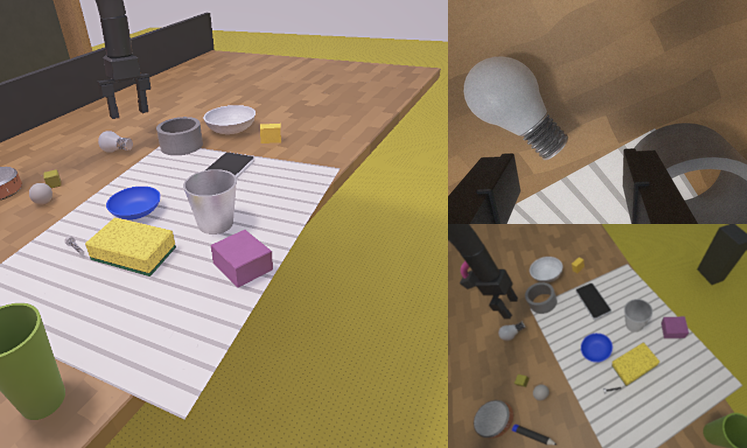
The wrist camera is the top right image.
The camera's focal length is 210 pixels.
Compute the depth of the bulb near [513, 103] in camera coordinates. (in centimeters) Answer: roughly 12.8 cm
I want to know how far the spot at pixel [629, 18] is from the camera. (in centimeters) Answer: roughly 14.5 cm
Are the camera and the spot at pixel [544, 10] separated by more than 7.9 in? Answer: nope
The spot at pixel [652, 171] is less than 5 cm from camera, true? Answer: nope
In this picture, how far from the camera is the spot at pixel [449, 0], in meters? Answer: roughly 0.145 m
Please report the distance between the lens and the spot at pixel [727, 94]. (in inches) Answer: roughly 6.5 in
